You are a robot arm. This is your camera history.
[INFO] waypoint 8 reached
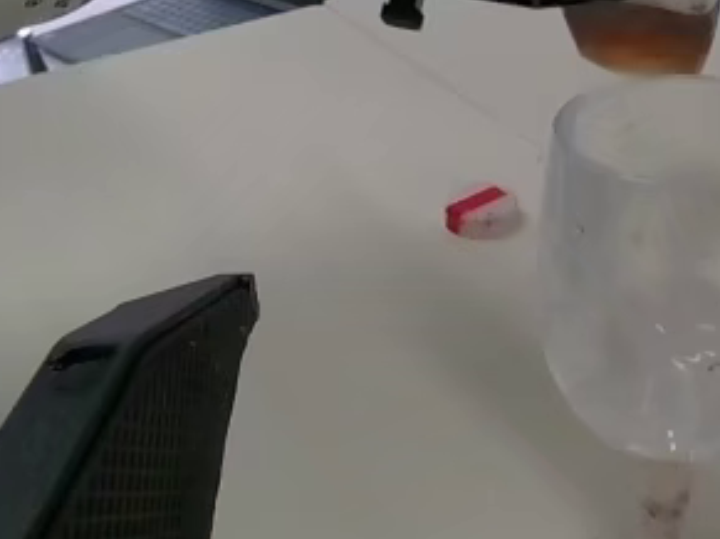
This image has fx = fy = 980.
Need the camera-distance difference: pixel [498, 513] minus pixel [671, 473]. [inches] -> 3.4 in
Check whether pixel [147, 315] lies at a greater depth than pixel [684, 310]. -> Nope
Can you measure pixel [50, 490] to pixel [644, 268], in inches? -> 6.6 in
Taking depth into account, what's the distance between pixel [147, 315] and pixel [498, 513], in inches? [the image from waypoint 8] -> 11.3 in
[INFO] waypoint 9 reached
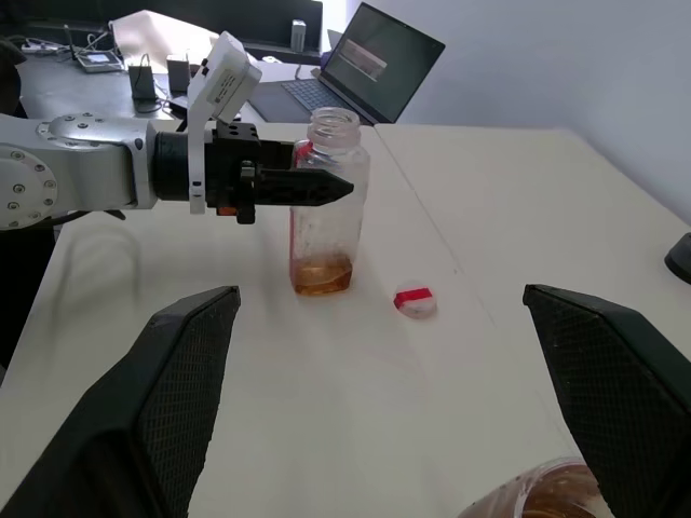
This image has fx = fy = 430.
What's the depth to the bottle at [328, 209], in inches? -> 13.1 in
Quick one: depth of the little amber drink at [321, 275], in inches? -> 15.0 in
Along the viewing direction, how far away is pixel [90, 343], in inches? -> 12.6 in
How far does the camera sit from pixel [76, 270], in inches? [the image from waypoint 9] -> 14.6 in
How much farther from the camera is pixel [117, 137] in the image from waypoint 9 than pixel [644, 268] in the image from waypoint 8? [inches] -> 2.8 in
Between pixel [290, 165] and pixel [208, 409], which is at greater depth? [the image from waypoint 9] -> Pixel [290, 165]
